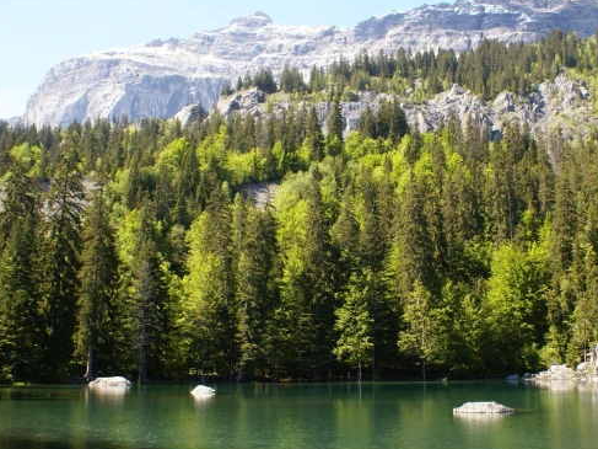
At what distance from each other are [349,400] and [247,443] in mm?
27796

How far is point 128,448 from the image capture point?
94.2ft

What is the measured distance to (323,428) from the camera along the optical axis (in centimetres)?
3681

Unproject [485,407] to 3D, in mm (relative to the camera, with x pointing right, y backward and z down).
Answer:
(11087, -43697, 10856)

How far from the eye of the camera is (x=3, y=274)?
2952 inches

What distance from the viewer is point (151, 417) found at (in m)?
41.9

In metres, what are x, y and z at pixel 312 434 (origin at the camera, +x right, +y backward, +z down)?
(0.63, -34.05, 9.61)

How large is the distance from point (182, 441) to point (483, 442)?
12482 millimetres

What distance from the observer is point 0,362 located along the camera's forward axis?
242ft

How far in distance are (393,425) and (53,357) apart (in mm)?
49742

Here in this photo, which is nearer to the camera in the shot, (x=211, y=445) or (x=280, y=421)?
(x=211, y=445)

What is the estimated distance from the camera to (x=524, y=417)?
1600 inches

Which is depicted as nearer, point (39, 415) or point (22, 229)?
point (39, 415)

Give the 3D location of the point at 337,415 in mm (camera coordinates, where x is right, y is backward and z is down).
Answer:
(2296, -44448, 11382)

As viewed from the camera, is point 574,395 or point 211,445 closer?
point 211,445

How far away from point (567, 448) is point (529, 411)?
16889mm

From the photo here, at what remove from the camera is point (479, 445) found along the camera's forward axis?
2922 cm

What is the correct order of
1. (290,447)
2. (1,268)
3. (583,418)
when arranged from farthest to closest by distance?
(1,268)
(583,418)
(290,447)

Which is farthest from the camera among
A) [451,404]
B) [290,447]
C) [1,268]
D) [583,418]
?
[1,268]

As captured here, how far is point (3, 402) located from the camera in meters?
48.6

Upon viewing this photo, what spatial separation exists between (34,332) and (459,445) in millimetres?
56402

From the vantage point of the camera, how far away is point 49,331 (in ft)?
257

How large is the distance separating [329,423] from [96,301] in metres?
46.7
